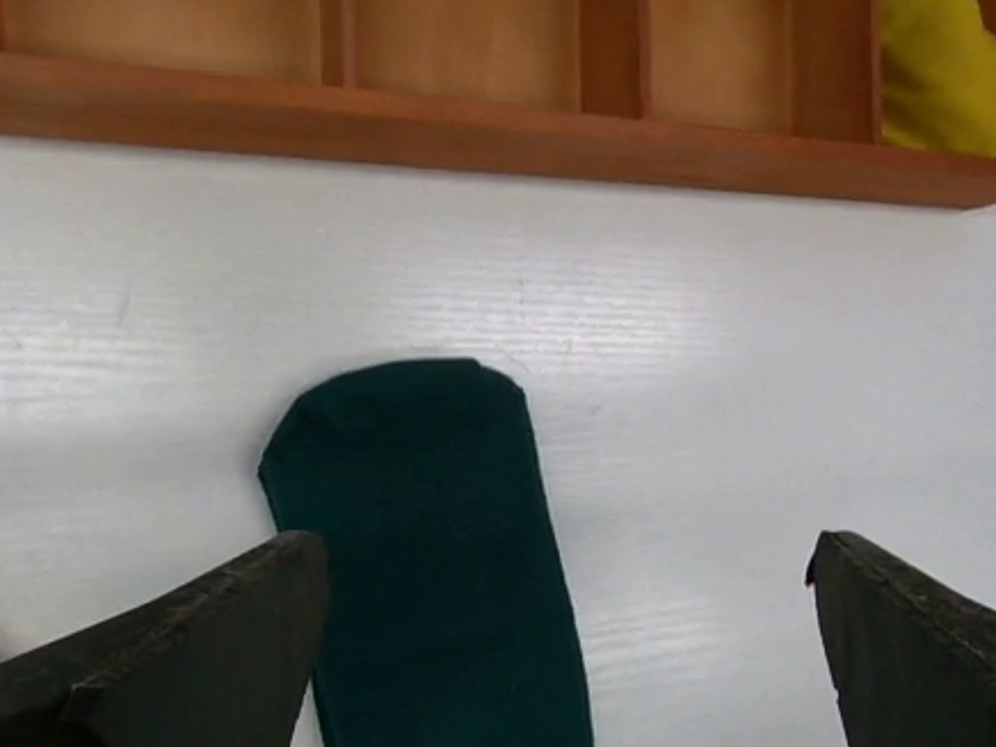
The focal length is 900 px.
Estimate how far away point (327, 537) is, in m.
0.267
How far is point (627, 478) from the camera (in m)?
0.307
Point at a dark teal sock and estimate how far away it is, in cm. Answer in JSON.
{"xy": [451, 677], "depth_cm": 28.1}
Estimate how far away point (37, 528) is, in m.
0.240
